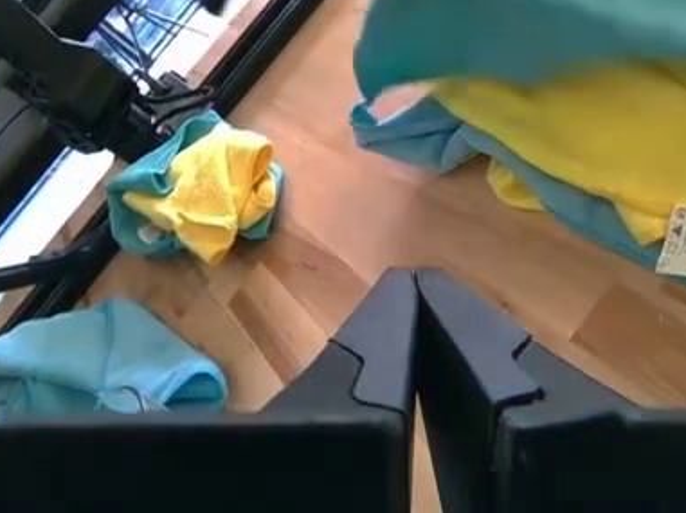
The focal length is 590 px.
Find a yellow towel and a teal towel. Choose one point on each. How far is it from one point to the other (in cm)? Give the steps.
Yellow towel: pixel (222, 198), depth: about 48.0 cm
Teal towel: pixel (143, 179), depth: about 52.5 cm
Difference across the image: about 8.4 cm
Depth difference = 52.5 - 48.0 = 4.5 cm
Total distance = sqrt(difference across the image^2 + depth difference^2) = sqrt(8.4^2 + 4.5^2) = 9.5 cm
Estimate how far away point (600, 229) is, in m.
0.299
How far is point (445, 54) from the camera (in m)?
0.322
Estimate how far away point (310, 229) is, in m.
0.460
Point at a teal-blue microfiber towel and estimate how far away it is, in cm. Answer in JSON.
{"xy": [90, 360], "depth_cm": 47.2}
